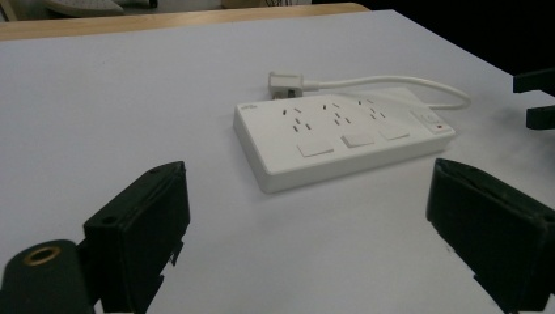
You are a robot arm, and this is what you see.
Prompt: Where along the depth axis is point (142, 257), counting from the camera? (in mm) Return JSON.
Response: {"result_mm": 67}

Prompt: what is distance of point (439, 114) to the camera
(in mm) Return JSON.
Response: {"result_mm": 359}

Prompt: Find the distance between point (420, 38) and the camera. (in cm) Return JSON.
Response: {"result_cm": 53.9}

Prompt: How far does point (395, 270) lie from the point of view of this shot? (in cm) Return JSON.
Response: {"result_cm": 20.1}

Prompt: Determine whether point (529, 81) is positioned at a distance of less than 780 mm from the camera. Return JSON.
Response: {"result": true}

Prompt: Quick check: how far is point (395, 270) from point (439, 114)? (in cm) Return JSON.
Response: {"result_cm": 24.0}

